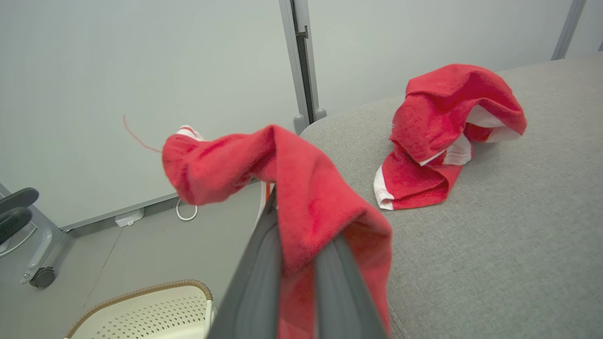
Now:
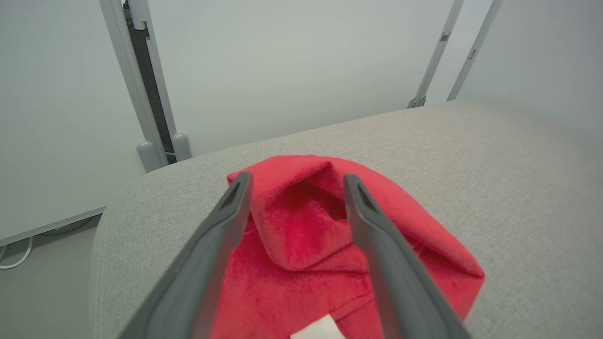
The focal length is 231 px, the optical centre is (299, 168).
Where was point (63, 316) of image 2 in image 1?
[249, 231]
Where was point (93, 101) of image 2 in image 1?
[273, 86]
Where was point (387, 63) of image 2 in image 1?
[508, 27]
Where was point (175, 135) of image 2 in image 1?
[317, 110]
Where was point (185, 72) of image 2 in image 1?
[328, 60]
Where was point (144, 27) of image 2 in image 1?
[305, 30]
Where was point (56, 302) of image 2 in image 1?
[244, 223]
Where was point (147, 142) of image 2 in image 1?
[300, 115]
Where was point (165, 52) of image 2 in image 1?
[316, 46]
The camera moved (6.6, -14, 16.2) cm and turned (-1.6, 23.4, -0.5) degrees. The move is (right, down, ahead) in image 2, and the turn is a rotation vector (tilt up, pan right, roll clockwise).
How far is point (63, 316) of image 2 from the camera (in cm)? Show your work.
Same point in image 1: (249, 231)
Lens distortion: too large to triangulate
Depth ≈ 46.6 cm
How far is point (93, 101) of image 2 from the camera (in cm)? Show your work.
Same point in image 1: (273, 86)
Lens distortion: too large to triangulate
Depth ≈ 46.2 cm
